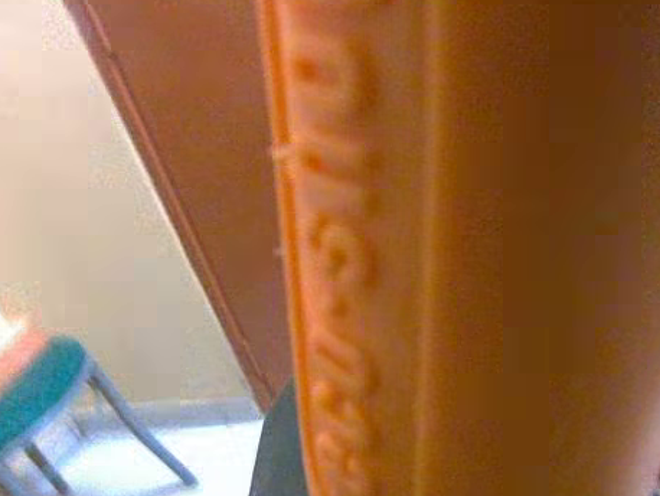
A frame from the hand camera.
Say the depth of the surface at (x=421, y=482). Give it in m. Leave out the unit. 0.061
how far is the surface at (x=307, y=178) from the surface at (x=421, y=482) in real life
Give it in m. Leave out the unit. 0.034
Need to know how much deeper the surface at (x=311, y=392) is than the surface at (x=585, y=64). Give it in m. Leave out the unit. 0.027
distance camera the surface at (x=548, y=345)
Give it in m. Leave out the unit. 0.051
